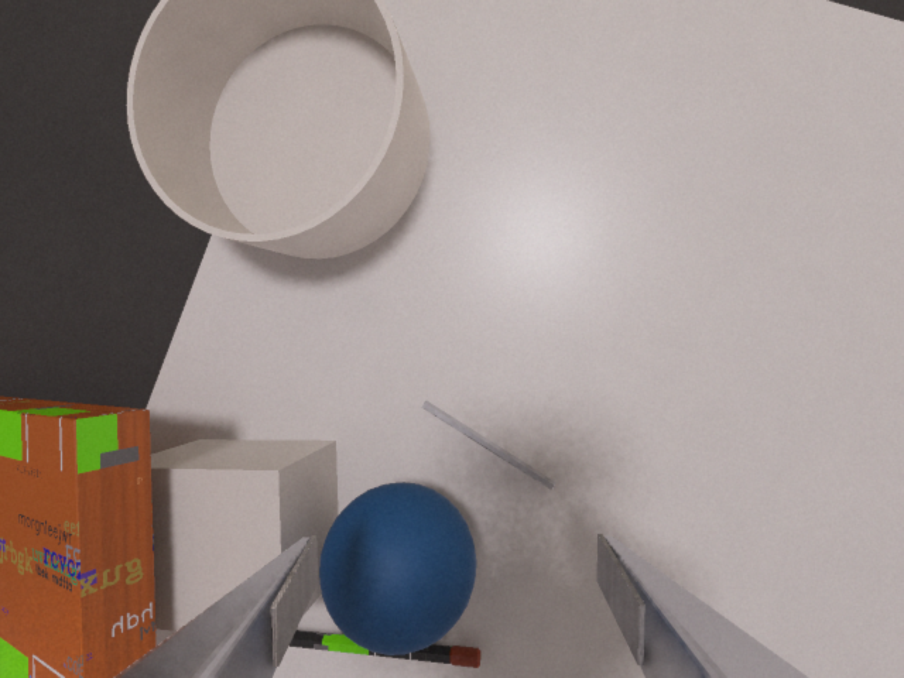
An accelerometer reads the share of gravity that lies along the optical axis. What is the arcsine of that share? 80 deg.
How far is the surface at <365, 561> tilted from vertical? 66 deg.
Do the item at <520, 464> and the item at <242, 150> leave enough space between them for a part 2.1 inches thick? Yes.
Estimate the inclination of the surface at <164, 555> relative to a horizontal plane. 0 deg.
